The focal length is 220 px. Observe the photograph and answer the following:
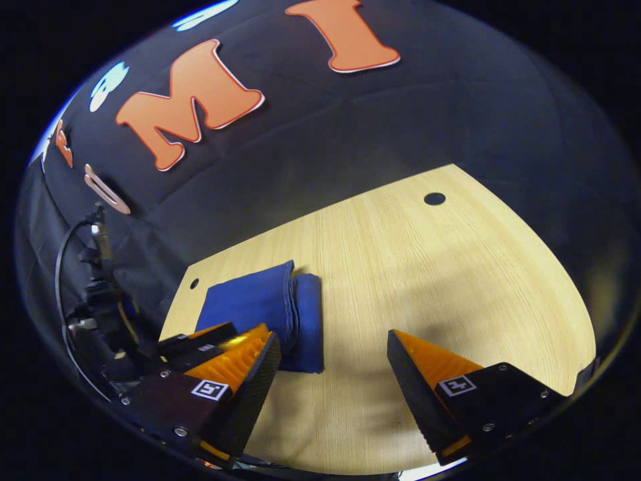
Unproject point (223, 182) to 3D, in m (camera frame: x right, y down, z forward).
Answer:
(-0.265, -0.181, 0.519)

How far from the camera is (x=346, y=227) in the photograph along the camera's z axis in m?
0.528

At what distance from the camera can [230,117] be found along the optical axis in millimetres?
379

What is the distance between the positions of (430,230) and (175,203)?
0.703 m

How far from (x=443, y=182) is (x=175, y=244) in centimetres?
91.2

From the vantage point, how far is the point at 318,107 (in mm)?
392

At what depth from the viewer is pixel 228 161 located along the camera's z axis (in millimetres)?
472

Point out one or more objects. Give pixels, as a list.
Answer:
- jeans (262, 310)

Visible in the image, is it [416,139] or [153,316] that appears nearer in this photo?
[416,139]

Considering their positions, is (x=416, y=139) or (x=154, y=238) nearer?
(x=416, y=139)

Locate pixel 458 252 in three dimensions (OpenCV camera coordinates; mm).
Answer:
(251, 24, 330)

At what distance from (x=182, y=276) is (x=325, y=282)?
715 millimetres

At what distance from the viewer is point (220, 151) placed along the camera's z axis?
44.5cm

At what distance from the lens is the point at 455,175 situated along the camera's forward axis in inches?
18.68

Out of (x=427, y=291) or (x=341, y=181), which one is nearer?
(x=427, y=291)

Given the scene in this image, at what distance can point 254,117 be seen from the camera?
392mm

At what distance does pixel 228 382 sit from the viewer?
7.6cm

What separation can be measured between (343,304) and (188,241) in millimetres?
618
